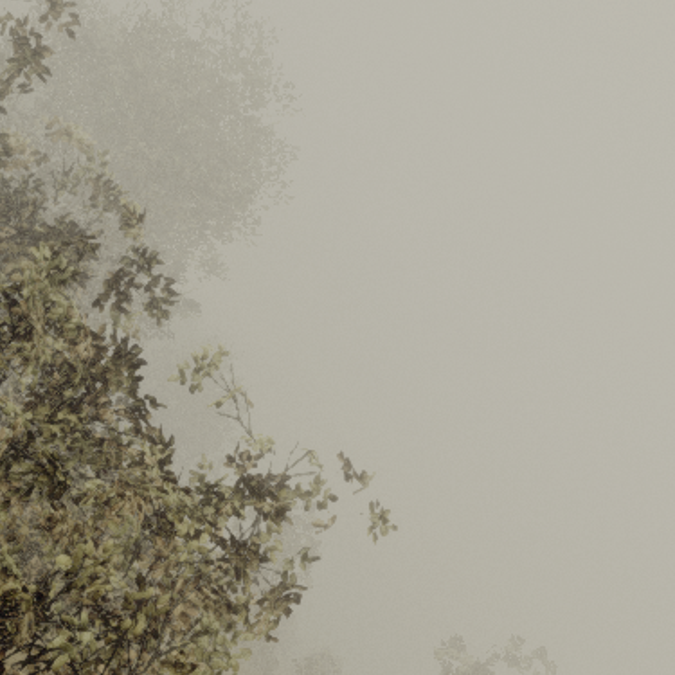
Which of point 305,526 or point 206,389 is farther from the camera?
point 206,389

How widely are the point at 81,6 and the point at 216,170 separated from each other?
26.7ft

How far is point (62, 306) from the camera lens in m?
4.84

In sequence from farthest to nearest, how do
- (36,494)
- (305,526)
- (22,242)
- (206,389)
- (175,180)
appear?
(206,389) → (305,526) → (175,180) → (36,494) → (22,242)

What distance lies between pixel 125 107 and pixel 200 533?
16249mm

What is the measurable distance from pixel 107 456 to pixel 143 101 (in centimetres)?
1504

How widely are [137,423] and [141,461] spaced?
21.2 inches

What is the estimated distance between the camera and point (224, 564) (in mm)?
5842

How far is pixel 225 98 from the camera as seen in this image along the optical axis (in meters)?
18.3

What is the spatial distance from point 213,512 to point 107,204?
639 cm

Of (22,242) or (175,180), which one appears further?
(175,180)

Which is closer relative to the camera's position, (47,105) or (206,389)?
(47,105)

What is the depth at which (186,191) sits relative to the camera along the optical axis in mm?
18682

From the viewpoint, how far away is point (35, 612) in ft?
16.8

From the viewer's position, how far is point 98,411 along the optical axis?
5.85 metres

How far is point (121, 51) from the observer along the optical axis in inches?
695

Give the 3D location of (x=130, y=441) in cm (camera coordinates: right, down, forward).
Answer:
(-229, 112, 619)

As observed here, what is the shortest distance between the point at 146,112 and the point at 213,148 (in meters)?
2.61

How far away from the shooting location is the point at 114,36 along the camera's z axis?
20.1 meters

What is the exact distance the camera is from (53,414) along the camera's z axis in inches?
213

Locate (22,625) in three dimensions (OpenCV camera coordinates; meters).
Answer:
(-2.65, 2.38, 4.75)

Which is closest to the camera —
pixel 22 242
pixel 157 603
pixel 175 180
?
pixel 157 603
